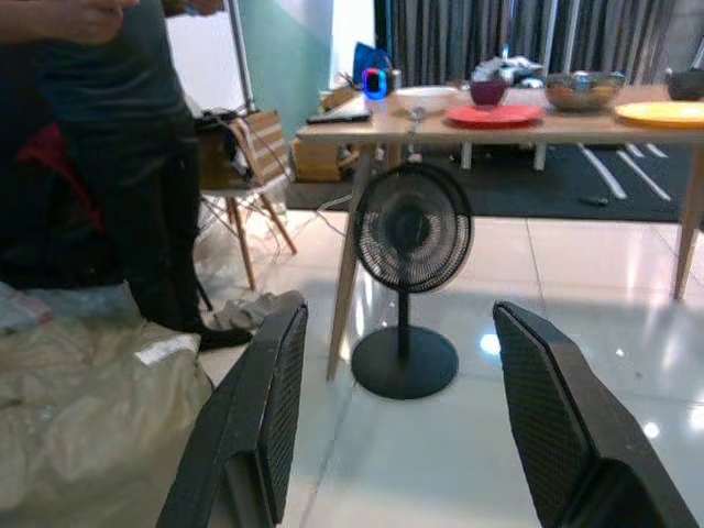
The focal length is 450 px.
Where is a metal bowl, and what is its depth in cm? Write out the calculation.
Pixel: (580, 90)
Edges: (546, 91), (618, 91)
Size in the image = 618 - 546 = 72 px
Physical size ≈ 14.3 cm
Distance from the camera = focal length * physical size / size in the image = 450 * 14.3 / 72 = 89.4 cm
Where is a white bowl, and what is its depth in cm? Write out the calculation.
Pixel: (436, 99)
Edges: (396, 99), (455, 99)
Size in the image = 455 - 396 = 59 px
Physical size ≈ 14.2 cm
Distance from the camera = focal length * physical size / size in the image = 450 * 14.2 / 59 = 108.3 cm
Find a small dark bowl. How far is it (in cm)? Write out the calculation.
Pixel: (487, 92)
Edges: (471, 95), (505, 91)
Size in the image = sqrt((505 - 471)^2 + (95 - 91)^2) = 34 px
Physical size ≈ 7.3 cm
Distance from the camera = focal length * physical size / size in the image = 450 * 7.3 / 34 = 96.6 cm
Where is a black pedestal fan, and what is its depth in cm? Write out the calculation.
Pixel: (414, 213)
Edges: (410, 399), (414, 163)
Size in the image = sqrt((414 - 410)^2 + (399 - 163)^2) = 236 px
Physical size ≈ 58.9 cm
Distance from the camera = focal length * physical size / size in the image = 450 * 58.9 / 236 = 112.3 cm
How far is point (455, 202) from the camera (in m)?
1.05
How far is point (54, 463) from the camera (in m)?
0.66
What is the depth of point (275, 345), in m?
0.09
